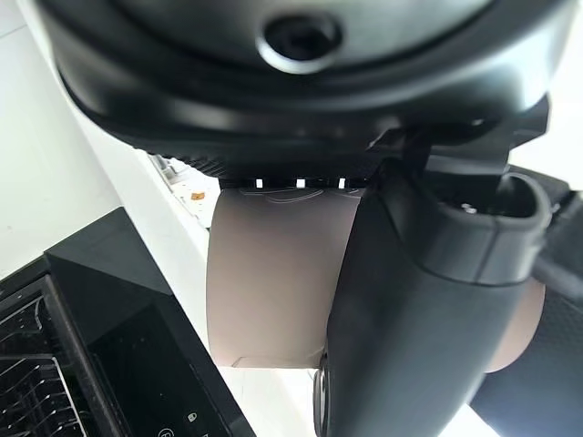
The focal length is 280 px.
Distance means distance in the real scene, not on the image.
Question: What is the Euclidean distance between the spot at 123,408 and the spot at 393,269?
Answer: 32.6 cm

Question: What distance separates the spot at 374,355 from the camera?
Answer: 7.1 cm

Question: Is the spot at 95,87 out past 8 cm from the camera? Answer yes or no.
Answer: no

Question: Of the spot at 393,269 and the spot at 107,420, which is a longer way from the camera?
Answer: the spot at 107,420

